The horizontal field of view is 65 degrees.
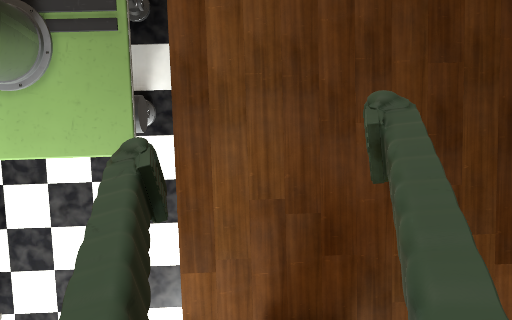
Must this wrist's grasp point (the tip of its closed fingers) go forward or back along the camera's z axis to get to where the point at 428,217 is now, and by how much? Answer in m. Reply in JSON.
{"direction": "back", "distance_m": 0.122}

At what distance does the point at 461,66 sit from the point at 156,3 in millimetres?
1147

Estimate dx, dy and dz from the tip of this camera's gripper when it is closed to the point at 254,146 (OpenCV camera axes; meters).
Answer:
(-0.005, -0.009, 0.242)

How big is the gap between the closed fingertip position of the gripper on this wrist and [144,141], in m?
0.066

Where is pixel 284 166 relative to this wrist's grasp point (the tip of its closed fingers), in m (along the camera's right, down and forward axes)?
(0.031, 0.014, 0.245)

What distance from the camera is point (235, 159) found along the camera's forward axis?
476 millimetres

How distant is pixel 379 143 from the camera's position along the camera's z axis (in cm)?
19.2

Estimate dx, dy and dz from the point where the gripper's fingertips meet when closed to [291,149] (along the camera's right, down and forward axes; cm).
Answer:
(3.9, -0.6, 24.3)

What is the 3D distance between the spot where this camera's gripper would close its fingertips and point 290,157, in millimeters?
247

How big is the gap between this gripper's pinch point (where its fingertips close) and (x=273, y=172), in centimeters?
24.7

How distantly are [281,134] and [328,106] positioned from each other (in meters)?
0.064

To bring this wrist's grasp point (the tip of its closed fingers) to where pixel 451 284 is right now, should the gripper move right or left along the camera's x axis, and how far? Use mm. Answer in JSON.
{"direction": "right", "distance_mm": 39}

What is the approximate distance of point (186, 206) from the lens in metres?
0.479

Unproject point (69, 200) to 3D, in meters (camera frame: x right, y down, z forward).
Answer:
(-0.660, 0.143, 1.420)

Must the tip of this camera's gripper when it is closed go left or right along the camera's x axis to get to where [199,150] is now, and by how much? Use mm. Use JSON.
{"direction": "left", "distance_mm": 70}

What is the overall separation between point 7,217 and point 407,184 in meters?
1.599

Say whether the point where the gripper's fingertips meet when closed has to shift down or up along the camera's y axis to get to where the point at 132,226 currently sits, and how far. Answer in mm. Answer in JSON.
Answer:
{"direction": "down", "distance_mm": 31}

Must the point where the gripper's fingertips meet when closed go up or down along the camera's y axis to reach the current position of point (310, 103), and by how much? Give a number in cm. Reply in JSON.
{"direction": "up", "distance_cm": 6.0}

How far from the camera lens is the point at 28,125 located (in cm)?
88.6

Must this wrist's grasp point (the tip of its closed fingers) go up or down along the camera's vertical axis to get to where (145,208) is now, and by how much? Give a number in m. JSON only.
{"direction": "down", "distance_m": 0.030}
